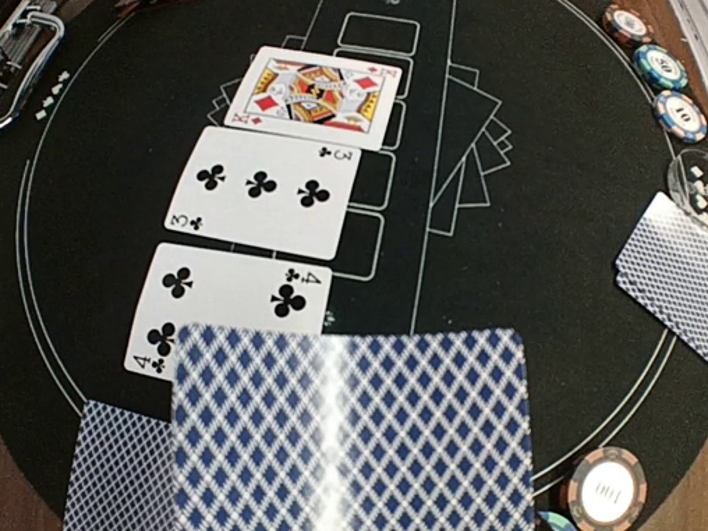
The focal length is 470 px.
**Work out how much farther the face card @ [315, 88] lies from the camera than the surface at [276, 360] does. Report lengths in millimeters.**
approx. 174 millimetres

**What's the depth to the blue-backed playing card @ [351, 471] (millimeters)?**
approx. 65 millimetres

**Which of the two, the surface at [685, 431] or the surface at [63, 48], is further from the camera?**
the surface at [63, 48]

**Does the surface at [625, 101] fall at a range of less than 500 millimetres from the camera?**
yes

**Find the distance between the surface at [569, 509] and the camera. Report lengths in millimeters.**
approx. 159 millimetres

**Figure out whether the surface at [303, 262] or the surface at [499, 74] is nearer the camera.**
the surface at [303, 262]

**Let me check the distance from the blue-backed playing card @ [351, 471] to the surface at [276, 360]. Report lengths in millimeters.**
approx. 20 millimetres

